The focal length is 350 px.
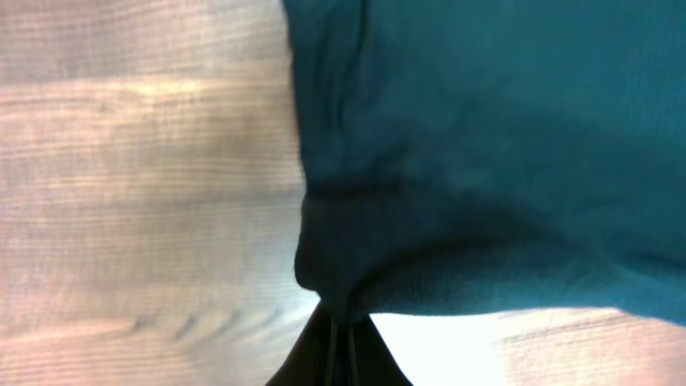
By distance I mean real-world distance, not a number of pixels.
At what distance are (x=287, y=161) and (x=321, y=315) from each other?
0.456 ft

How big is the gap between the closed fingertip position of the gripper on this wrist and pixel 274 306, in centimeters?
16.5

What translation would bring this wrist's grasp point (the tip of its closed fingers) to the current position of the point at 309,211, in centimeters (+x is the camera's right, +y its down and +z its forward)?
(-2.1, -2.2, 12.2)

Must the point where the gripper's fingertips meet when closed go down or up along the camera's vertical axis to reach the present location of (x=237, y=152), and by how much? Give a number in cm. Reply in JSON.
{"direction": "up", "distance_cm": 5.8}

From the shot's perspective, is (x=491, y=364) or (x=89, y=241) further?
(x=491, y=364)

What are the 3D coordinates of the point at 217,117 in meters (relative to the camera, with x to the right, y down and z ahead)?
(-0.073, -0.044, 0.198)

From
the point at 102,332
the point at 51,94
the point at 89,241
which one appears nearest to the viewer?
the point at 51,94

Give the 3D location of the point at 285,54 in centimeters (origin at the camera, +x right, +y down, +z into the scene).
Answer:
(-3.2, -7.5, 18.7)

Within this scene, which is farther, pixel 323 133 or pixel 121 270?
pixel 121 270

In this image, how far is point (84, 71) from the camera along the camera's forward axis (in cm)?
18.8

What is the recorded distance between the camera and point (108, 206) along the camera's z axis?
21.7 centimetres

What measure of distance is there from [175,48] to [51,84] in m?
0.07

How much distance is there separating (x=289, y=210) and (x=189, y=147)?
0.230 feet

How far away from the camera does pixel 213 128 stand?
0.20 m

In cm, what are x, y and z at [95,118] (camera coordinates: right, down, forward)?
(-14.2, -4.3, 19.7)

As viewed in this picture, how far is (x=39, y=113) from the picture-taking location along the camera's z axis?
0.20 meters

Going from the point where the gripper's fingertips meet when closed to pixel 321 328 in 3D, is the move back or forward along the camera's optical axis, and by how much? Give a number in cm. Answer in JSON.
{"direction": "back", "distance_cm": 2.0}

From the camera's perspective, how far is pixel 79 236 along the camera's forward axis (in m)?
0.22

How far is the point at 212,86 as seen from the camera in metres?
0.19

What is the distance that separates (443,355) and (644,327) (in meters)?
0.15

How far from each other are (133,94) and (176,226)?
0.08 m

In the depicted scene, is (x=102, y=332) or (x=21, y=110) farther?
(x=102, y=332)

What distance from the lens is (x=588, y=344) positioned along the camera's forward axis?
0.872 ft

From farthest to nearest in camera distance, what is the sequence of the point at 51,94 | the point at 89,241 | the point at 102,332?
the point at 102,332 > the point at 89,241 > the point at 51,94

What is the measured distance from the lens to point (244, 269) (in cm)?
23.5

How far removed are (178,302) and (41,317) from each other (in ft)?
0.33

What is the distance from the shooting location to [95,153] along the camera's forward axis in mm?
204
